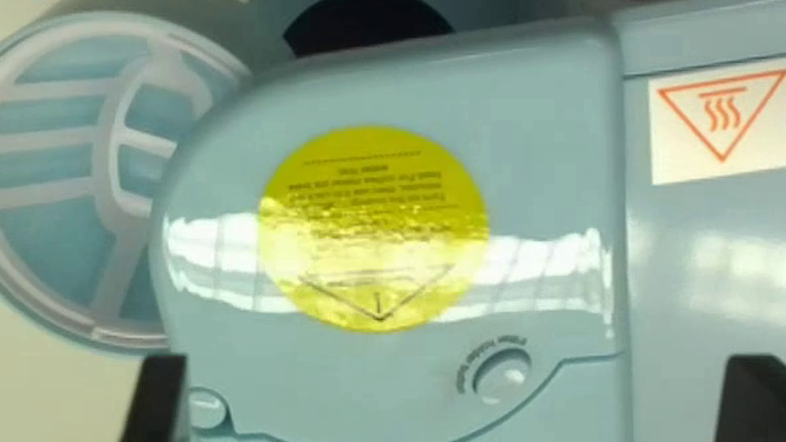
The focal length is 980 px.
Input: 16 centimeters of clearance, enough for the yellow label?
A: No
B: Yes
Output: B
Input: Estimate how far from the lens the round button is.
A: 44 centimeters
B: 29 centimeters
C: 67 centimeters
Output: B
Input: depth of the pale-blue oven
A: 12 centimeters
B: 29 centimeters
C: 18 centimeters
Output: B
